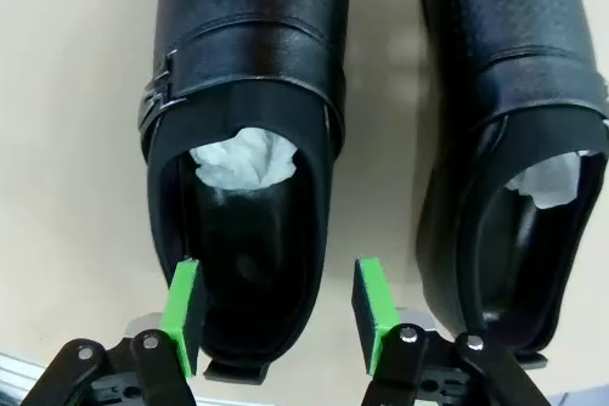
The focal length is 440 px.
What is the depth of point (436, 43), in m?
0.193
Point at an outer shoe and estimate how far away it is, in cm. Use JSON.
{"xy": [516, 75], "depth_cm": 14.3}
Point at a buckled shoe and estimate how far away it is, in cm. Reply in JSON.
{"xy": [248, 75], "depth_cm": 14.1}
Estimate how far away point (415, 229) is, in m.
0.248
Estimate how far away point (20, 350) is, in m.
0.291
